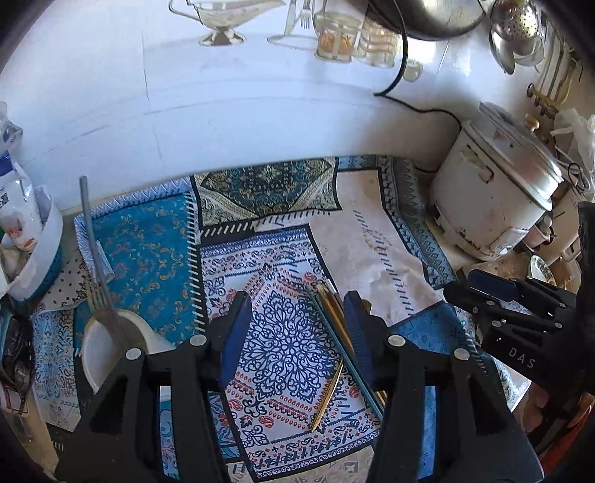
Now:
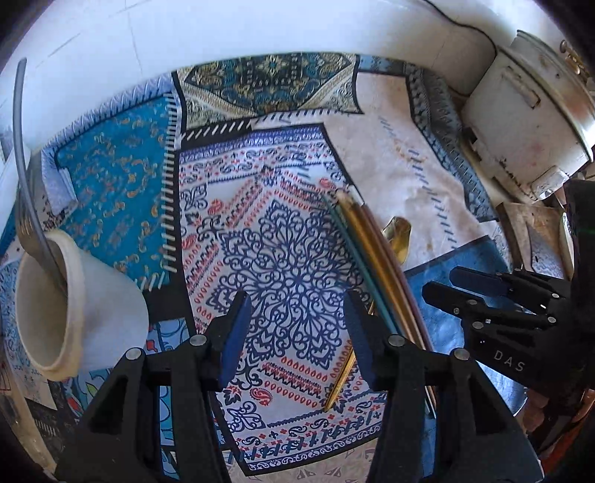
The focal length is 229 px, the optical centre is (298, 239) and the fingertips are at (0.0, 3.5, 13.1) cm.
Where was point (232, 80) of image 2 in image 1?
[238, 185]
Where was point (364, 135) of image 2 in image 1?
[341, 231]
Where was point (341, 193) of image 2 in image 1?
[320, 284]
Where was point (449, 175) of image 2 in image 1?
[410, 255]
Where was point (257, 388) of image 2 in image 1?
[263, 416]
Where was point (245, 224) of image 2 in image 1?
[253, 307]
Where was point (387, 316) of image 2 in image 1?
[353, 369]
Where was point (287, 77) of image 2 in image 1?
[280, 183]
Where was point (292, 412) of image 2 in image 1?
[288, 433]
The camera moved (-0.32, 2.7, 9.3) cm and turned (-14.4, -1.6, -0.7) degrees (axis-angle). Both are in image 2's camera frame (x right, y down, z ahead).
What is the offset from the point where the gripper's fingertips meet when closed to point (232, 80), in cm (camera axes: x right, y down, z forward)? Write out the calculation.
Same point in image 1: (238, 185)
Lens distortion: too large to triangulate
Depth by eye ≈ 22.6 cm
Right of the camera ≈ -8.1 cm
Down from the camera ≈ -19.9 cm
From the fingertips = (right, down, depth) − fingertips = (-8.1, -19.9, 22.6) − (0.0, 3.5, 13.1) = (-8.1, -23.4, 9.5) cm
Is that point where the fingertips would close? no
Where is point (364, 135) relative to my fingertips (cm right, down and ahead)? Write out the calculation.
Same point in image 1: (341, 231)
Lens distortion: too large to triangulate
Depth by eye ≈ 25.2 cm
Right of the camera ≈ 8.2 cm
Down from the camera ≈ -12.7 cm
From the fingertips = (right, down, depth) − fingertips = (8.2, -12.7, 25.2) − (0.0, 3.5, 13.1) = (8.2, -16.2, 12.1) cm
Is that point where the fingertips would close? no
